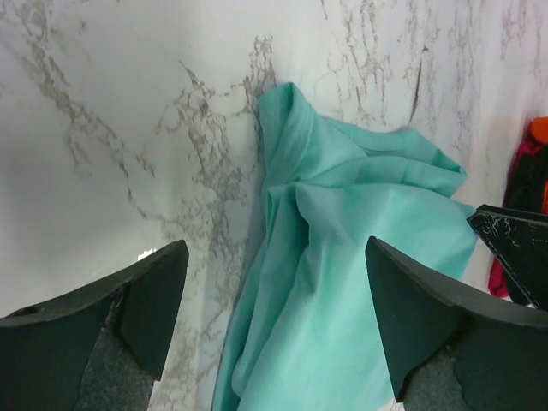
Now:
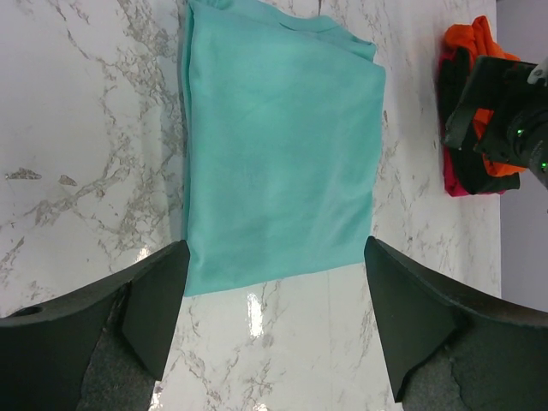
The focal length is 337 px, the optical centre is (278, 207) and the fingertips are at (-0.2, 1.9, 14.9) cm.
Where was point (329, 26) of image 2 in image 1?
[417, 141]
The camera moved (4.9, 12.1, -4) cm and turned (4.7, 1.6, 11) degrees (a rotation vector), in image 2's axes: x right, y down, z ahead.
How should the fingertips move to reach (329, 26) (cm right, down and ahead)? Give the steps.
In image 1: (417, 141)
Lens distortion: small
Without the rotation = (417, 141) rotated by (-4.7, -1.6, -11) degrees = (392, 146)
Shift in y = 146 - 26 = 120 px
Pixels from centre = 146 - 207 = -61 px
Depth = (focal length * move down - pixels from centre * move ahead) / shift = (337 * 12.1 - (-61) * (-4)) / 120 = (4077.7 - 244) / 120 = 3833.7 / 120 = 31.9 cm
Right of the camera: about 4.8 cm
Down from the camera: about -17.3 cm
Offset = (right, down, depth) - fingertips = (4.8, -17.3, 31.9) - (-0.2, 1.9, 14.9) = (5.0, -19.2, 17.0) cm
Would closing now pinch that exact spot? no
